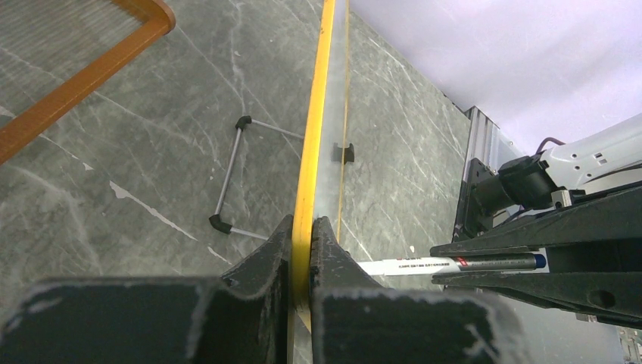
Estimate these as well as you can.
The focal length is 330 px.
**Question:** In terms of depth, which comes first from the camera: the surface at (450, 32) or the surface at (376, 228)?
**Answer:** the surface at (376, 228)

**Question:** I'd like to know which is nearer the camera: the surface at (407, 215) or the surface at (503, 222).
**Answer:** the surface at (407, 215)

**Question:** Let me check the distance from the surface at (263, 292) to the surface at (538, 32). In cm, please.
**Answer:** about 80.5 cm

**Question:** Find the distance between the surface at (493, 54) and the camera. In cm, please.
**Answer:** about 70.8 cm

